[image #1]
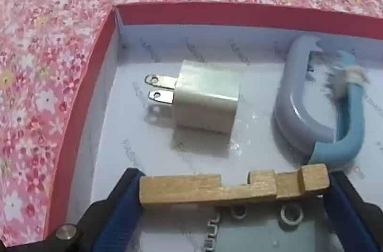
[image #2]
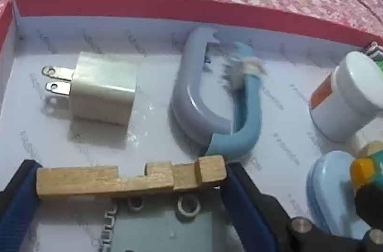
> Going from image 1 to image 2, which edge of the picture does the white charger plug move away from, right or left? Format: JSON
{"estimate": "right"}
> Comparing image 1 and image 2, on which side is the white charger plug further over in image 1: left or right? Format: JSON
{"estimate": "right"}
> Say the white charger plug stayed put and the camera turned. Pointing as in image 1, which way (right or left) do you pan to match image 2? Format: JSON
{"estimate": "right"}
